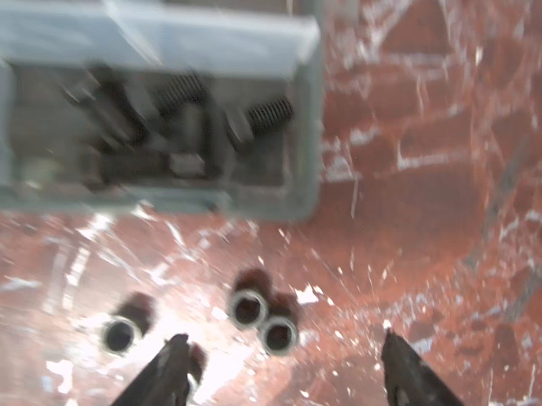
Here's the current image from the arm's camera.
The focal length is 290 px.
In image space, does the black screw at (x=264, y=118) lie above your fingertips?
yes
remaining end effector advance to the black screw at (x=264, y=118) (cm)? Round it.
8 cm
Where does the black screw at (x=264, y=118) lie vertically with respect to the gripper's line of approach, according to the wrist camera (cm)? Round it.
up: 5 cm
